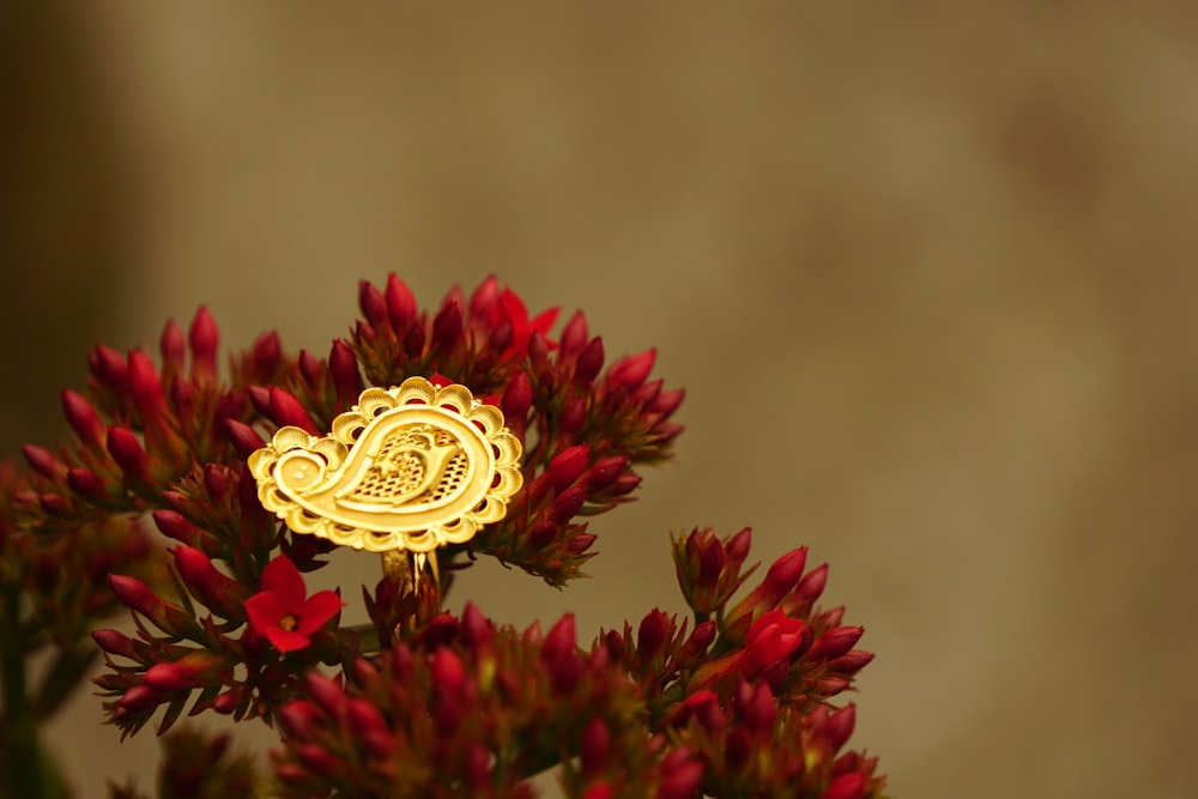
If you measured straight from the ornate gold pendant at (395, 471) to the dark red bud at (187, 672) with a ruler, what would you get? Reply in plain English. Taking depth into account, the ornate gold pendant at (395, 471) and the dark red bud at (187, 672) are 31 millimeters apart.
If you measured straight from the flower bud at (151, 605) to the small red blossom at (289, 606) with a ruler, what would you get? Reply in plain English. Taking depth into account, the flower bud at (151, 605) and the small red blossom at (289, 606) are 18 millimeters apart.
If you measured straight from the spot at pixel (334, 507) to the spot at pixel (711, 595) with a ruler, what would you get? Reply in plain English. Taking depth into account, the spot at pixel (334, 507) and the spot at pixel (711, 595) are 45 millimeters apart.
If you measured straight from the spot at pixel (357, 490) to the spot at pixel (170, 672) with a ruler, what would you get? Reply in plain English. Taking depth into account, the spot at pixel (357, 490) and the spot at pixel (170, 672) are 27 millimeters apart.
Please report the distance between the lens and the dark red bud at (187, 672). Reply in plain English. The dark red bud at (187, 672) lies at roughly 184 millimeters from the camera.
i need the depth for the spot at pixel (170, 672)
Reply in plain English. The distance between the lens and the spot at pixel (170, 672) is 183 millimeters.
